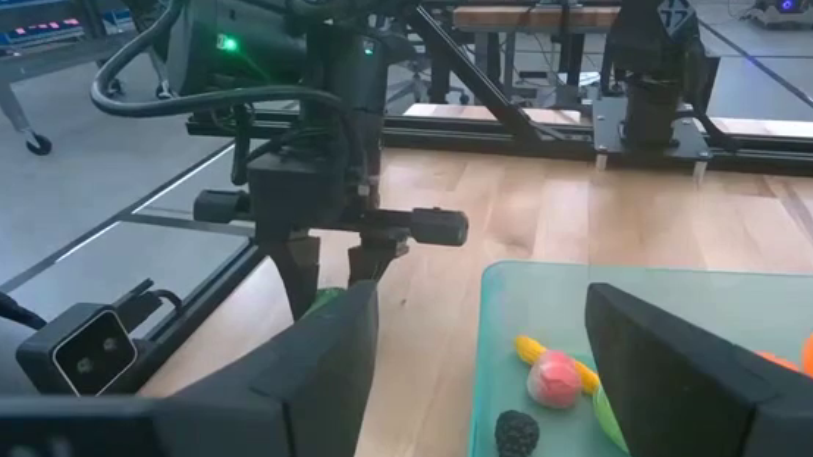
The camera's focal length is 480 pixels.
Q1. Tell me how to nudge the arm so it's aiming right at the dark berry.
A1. Right: 3.3 centimetres, then down: 12.6 centimetres.

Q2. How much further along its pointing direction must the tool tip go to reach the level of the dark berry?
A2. 10.2 centimetres.

